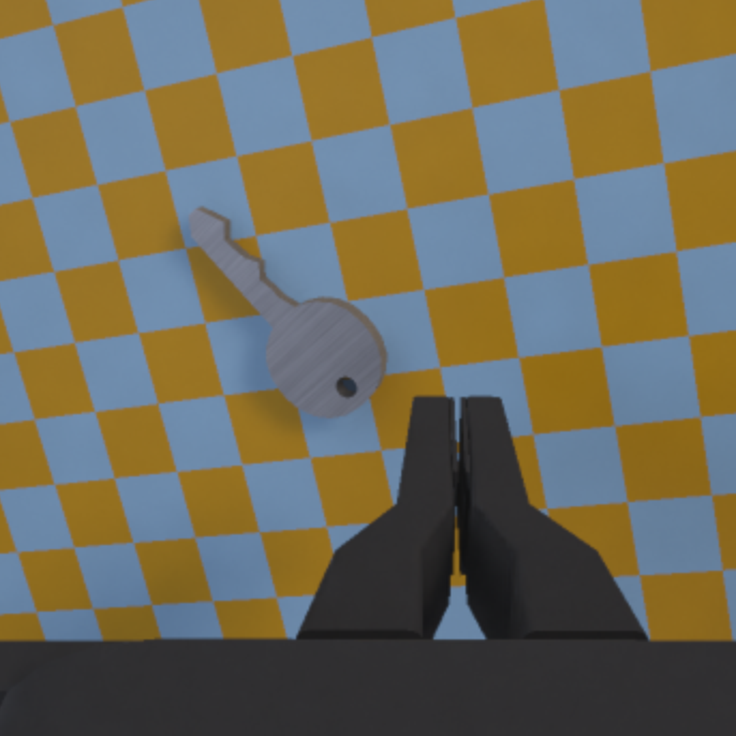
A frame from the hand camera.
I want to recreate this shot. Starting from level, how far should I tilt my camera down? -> 65 degrees
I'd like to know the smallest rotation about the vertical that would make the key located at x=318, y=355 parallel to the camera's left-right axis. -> 55 degrees
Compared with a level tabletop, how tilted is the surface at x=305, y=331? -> 0 degrees
